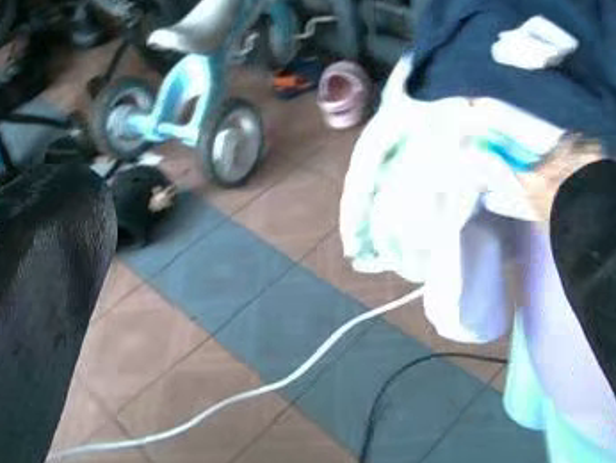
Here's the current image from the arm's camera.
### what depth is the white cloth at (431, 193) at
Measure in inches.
19 inches

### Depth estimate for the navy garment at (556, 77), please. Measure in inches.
15 inches

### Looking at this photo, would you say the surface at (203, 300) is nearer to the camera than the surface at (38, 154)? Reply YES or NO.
YES

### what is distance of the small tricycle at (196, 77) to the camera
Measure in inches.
53 inches

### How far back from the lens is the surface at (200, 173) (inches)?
56 inches

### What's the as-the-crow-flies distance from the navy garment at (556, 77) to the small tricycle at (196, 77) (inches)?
41 inches

